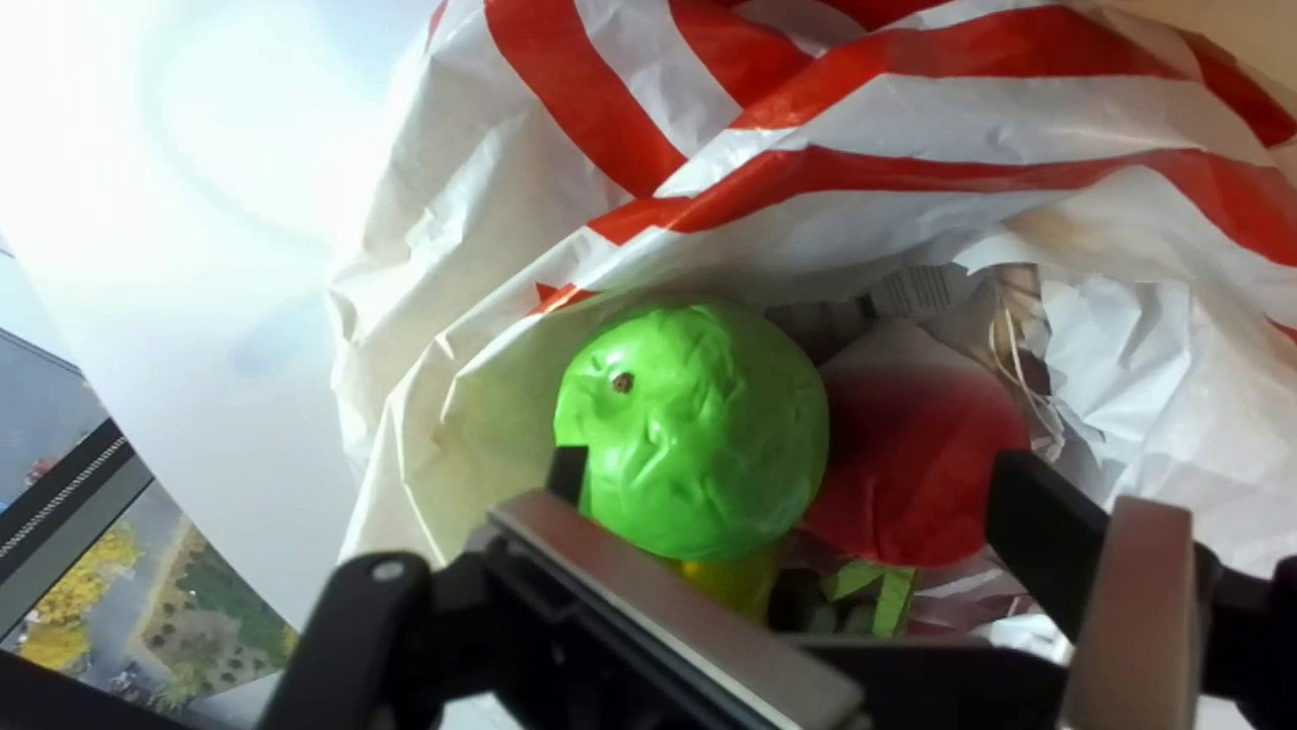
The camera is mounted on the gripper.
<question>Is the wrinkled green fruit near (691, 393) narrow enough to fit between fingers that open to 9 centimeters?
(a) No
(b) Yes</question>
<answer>(b) Yes</answer>
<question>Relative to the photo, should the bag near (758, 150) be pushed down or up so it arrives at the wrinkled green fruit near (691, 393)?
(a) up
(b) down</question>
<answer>(b) down</answer>
